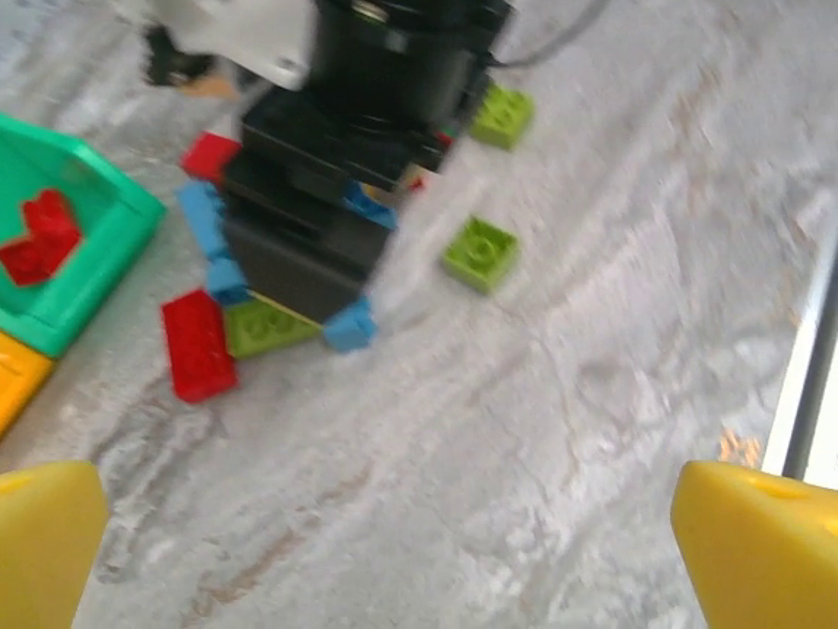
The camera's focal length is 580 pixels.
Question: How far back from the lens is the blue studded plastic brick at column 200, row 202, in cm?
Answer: 37.6 cm

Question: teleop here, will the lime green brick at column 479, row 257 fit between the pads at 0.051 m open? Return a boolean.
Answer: True

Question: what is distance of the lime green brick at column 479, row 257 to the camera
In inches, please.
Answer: 12.5 in

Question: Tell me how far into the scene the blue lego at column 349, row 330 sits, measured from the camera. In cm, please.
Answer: 31.1 cm

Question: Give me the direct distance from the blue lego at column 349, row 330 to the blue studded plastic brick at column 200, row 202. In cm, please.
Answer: 14.4 cm

